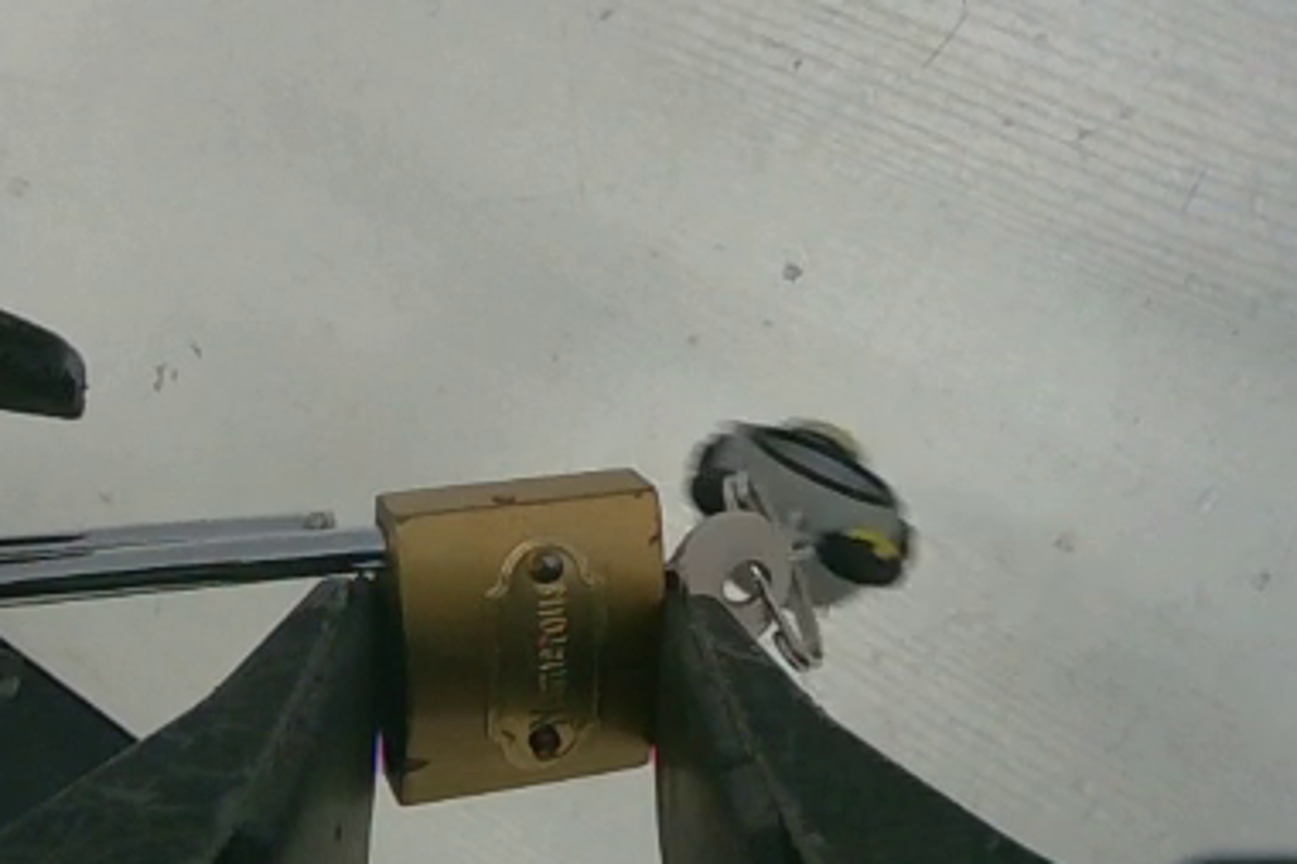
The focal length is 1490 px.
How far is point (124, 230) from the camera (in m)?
0.46
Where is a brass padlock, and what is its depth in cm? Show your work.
Position in the image: (520, 558)
Endpoints: (518, 482), (530, 783)
Size in the image = √((530 - 518)² + (783 - 482)²) = 301 px
True size ≈ 2.8 cm
Distance from the camera = focal length · true size / size in the image = 1490 · 2.8 / 301 = 13.9 cm
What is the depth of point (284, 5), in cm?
43.5
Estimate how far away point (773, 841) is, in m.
0.08
